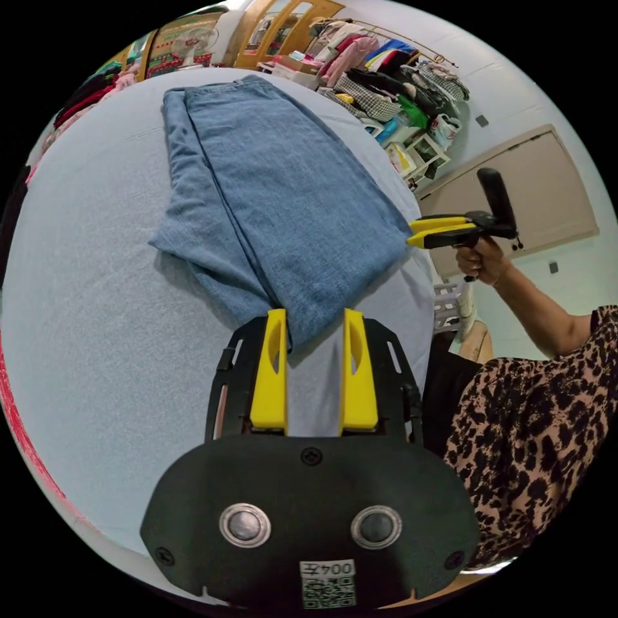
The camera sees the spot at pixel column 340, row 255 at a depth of 20.2 cm.
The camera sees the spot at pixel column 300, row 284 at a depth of 17.9 cm.
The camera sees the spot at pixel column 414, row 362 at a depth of 27.2 cm.
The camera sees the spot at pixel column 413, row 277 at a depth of 29.5 cm.
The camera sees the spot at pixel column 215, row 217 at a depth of 15.3 cm.
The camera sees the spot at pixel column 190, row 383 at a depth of 14.4 cm.
